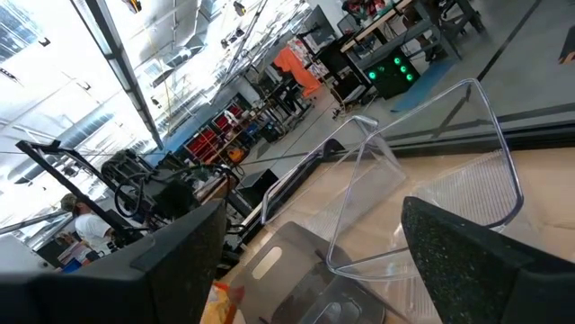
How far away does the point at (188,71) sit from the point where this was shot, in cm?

around 460.7 cm

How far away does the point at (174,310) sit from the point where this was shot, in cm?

around 6.6 cm

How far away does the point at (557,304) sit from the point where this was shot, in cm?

around 5.2 cm

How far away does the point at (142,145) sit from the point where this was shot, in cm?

around 456.7 cm

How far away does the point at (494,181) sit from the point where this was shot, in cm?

around 33.6 cm

